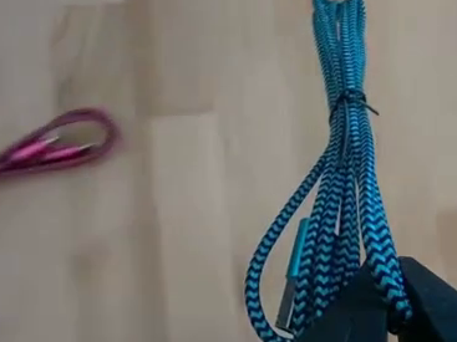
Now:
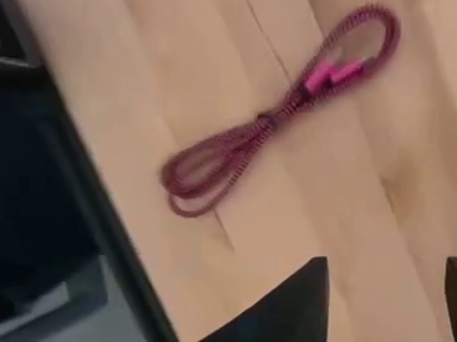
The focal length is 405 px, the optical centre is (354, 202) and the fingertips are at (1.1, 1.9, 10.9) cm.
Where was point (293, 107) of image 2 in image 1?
out of view
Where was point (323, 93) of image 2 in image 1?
[33, 166]
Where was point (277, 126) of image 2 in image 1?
out of view
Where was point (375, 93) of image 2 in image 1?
[87, 181]
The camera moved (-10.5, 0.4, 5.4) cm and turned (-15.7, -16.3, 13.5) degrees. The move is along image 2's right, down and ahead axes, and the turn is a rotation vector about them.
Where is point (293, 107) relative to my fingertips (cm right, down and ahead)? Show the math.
Match in image 1: out of view, so can't triangulate
Estimated depth ≈ 20.8 cm
Right of the camera = (x − centre x) × depth / focal length = (293 − 354) × 20.8 / 405 = -3.1 cm
Down from the camera = (y − centre y) × depth / focal length = (107 − 202) × 20.8 / 405 = -4.9 cm
From the fingertips = (right, down, depth) − fingertips = (-3.1, -4.9, 20.8) − (1.1, 1.9, 10.9) = (-4.2, -6.8, 9.9) cm
Would closing now pinch that exact spot? no
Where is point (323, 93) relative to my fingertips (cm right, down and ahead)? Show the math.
Match in image 1: (33, 166)
Lens distortion: small
With the camera's turn undone = (33, 166) rotated by (15.7, 16.3, -13.5) degrees = (170, 120)
Shift in x = 170 − 323 = -153 px
Pixels from centre = 170 − 354 = -184 px
Depth = (focal length × move right − pixels from centre × move ahead) / shift = (405 × (-10.5) − (-184) × 5.4) / (-153) = (-4252.5 − (-993.6)) / (-153) = -3258.9 / (-153) = 21.3 cm
Right of the camera = (x − centre x) × depth / focal length = (323 − 354) × 21.3 / 405 = -1.6 cm
Down from the camera = (y − centre y) × depth / focal length = (93 − 202) × 21.3 / 405 = -5.7 cm
From the fingertips = (right, down, depth) − fingertips = (-1.6, -5.7, 21.3) − (1.1, 1.9, 10.9) = (-2.7, -7.6, 10.4) cm
Would closing now pinch that exact spot? no
